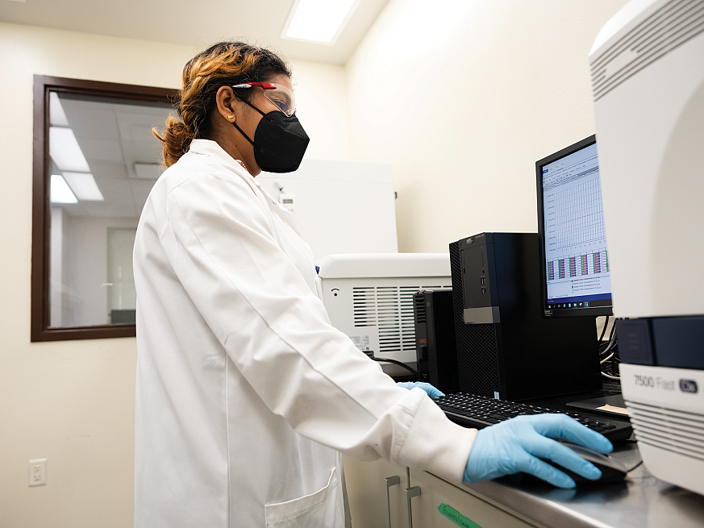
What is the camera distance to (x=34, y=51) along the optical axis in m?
2.41

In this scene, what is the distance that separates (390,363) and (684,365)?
1.03 meters

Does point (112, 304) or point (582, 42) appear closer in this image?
point (582, 42)

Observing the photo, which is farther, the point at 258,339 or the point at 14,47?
the point at 14,47

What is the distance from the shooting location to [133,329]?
2410 mm

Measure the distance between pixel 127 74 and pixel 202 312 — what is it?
241 cm

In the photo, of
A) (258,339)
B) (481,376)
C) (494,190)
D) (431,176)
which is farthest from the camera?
(431,176)

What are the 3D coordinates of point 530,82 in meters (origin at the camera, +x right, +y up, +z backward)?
(0.54, 0.55, -1.42)

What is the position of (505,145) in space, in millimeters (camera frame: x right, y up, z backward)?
(507, 392, -1542)

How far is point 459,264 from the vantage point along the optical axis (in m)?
1.02

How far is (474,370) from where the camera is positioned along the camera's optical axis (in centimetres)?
97

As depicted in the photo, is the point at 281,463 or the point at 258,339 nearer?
the point at 258,339

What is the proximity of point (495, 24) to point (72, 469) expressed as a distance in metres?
2.61

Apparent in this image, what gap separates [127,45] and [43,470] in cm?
221

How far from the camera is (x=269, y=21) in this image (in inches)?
97.6

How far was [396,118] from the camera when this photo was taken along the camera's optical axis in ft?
7.54

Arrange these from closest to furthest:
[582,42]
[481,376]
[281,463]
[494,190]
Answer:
[281,463] < [481,376] < [582,42] < [494,190]

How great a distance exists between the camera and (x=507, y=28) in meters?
1.52

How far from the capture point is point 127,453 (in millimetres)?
2281

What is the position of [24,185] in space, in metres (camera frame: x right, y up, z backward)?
(-1.62, 0.39, -2.31)

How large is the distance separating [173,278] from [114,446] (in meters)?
1.93

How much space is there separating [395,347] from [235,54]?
89 centimetres

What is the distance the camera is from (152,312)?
0.81 m
